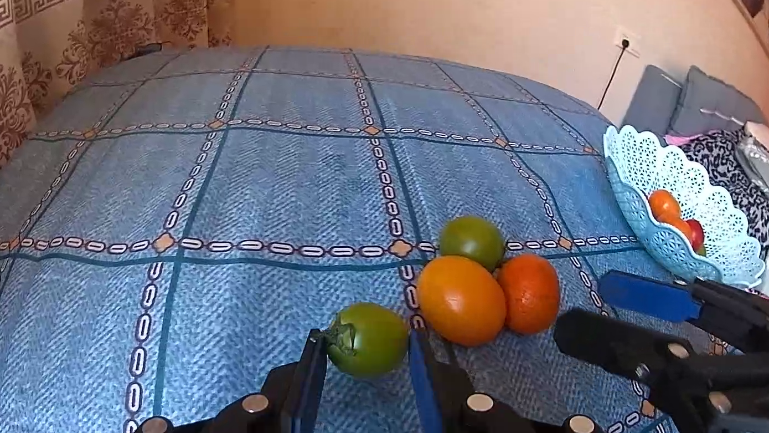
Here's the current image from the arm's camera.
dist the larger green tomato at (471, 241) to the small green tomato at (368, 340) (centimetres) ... 8.0
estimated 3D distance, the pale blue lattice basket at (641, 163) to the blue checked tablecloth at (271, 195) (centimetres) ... 38.3
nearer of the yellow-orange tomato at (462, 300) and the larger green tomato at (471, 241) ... yellow-orange tomato
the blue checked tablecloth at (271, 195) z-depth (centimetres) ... 19.6
